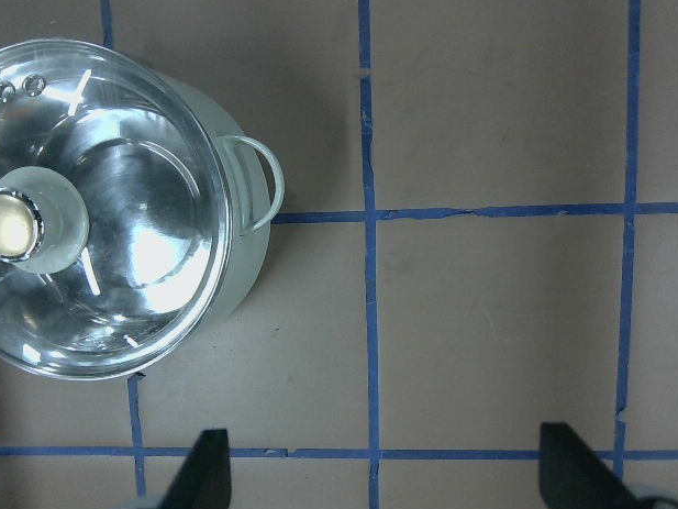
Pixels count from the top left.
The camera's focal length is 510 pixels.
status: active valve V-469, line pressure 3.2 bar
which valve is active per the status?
The active valve is V-469.

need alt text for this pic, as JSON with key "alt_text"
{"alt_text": "Pale pot with a transparent lid on a tan surface marked with a grid of blue lines, with dark gripper tips at the bottom edge"}

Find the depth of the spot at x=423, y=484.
approx. 0.505 metres

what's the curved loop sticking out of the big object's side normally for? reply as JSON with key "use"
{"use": "gripping and lifting by hand"}

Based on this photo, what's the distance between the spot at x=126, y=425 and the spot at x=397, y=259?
approx. 0.326 metres

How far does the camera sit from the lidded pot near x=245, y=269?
approx. 0.417 metres

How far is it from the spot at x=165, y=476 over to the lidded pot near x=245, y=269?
approx. 0.266 metres

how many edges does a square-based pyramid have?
eight edges

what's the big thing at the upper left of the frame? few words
a pot with a clear lid

